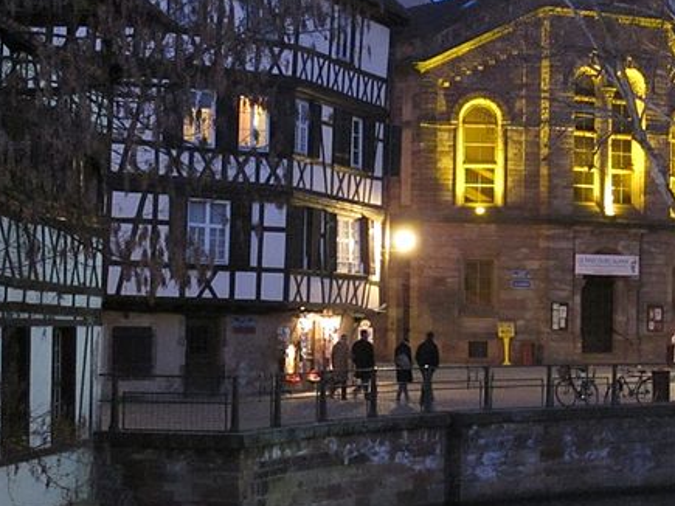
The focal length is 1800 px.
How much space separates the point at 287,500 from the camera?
2542cm

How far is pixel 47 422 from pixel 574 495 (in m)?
12.2

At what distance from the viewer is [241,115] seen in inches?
1401

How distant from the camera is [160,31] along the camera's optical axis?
14.2 meters

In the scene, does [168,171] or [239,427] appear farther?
[239,427]

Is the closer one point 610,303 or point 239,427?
point 239,427

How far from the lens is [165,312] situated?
3511 cm

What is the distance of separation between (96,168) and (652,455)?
17997 millimetres

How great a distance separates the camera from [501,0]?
46.7m

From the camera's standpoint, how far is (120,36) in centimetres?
1355

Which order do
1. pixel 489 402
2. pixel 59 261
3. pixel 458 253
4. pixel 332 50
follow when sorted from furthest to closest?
1. pixel 458 253
2. pixel 332 50
3. pixel 489 402
4. pixel 59 261

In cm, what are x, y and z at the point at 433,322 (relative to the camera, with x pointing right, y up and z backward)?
(247, -177, -4620)

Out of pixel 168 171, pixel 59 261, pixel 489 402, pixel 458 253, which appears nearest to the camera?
pixel 168 171

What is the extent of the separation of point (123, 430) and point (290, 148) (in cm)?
1236

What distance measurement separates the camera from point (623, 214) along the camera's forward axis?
47.7 meters

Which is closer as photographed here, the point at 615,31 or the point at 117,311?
the point at 117,311

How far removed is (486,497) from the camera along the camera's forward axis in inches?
1193

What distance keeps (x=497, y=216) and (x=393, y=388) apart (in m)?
14.5

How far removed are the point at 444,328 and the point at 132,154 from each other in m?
32.2

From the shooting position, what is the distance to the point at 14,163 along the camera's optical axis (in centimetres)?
1349

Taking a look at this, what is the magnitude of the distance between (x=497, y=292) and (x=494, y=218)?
193 centimetres

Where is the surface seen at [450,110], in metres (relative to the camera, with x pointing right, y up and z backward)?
(2.92, 3.66, -46.31)

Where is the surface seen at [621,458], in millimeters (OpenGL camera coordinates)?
(5157, -3738, -32569)
